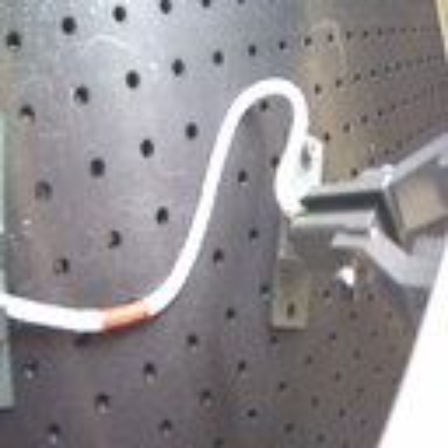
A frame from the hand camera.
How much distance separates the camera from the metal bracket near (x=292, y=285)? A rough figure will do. 0.22m.
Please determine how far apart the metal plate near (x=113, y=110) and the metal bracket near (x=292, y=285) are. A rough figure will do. 0.13m.
